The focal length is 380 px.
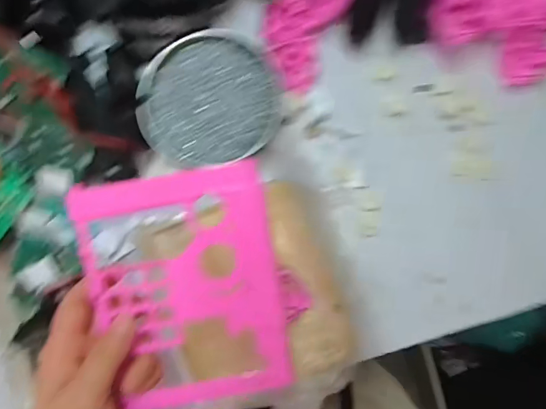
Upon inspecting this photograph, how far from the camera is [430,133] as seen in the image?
0.401m

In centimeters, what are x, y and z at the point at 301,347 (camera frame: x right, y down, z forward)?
(2.5, 13.1, 33.9)

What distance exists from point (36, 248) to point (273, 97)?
10.93 inches

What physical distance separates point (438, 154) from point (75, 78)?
369 mm

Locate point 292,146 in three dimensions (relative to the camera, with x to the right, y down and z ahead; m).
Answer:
(0.018, -0.056, 0.393)

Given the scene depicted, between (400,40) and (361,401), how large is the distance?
0.398 metres

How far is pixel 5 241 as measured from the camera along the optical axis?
14.15 inches

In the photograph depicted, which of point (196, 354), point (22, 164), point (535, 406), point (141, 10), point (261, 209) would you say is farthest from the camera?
point (535, 406)

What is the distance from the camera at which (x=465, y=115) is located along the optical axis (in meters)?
0.404

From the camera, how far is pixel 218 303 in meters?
0.258

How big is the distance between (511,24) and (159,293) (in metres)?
0.404

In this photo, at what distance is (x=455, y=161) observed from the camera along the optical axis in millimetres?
395

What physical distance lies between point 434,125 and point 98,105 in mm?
333

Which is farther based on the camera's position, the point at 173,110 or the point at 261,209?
the point at 173,110

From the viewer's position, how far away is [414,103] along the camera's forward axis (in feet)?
1.345

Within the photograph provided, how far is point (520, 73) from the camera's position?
0.404m

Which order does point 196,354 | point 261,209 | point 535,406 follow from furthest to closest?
point 535,406 > point 196,354 > point 261,209

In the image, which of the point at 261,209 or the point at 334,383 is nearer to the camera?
the point at 261,209

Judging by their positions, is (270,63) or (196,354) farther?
(270,63)

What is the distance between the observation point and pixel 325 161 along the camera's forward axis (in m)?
0.396

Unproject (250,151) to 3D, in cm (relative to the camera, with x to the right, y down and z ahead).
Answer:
(-2.3, -5.1, 38.6)

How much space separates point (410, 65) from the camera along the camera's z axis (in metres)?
0.414

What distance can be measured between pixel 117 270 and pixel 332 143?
0.246m
